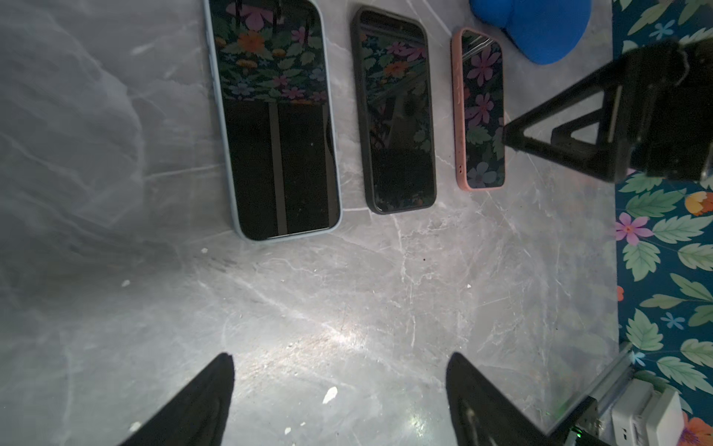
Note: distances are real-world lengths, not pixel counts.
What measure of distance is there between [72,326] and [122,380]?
36mm

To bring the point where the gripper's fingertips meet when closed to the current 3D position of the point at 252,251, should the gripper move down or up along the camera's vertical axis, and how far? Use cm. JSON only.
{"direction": "up", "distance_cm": 3.5}

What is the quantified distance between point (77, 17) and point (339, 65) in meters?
0.147

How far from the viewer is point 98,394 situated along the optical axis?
0.128 metres

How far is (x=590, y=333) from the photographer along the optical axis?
1.410ft

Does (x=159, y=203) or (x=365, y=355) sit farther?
(x=365, y=355)

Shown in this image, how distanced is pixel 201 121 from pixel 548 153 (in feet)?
0.798

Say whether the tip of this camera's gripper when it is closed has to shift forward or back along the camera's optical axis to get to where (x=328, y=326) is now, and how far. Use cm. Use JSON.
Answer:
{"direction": "forward", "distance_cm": 9.6}

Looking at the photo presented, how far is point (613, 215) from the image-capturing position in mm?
475

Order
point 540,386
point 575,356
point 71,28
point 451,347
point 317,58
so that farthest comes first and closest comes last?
point 575,356, point 540,386, point 451,347, point 317,58, point 71,28

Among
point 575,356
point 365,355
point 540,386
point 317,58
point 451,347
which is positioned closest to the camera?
point 317,58

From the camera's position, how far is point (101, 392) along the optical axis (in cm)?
12.8

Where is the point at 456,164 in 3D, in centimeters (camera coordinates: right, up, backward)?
(12.0, 6.0, -26.1)

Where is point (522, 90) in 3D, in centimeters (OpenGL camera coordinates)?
(23.3, 16.3, -32.0)

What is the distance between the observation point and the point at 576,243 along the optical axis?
1.316ft

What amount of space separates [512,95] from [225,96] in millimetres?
334

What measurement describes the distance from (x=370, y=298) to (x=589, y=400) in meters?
0.490

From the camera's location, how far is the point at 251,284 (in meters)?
0.163

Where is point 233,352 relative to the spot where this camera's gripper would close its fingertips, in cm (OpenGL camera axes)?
(-6.9, -2.4, -6.4)

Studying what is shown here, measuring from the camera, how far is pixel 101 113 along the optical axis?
127 mm

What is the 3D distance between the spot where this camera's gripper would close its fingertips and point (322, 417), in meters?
0.128

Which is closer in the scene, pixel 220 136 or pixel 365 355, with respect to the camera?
pixel 220 136

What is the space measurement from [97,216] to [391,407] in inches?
9.75

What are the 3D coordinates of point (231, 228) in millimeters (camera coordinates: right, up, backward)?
(-70, -1, -157)

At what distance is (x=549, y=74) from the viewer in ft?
1.155

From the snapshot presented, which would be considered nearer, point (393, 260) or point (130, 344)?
point (130, 344)

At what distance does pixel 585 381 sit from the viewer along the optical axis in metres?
0.421
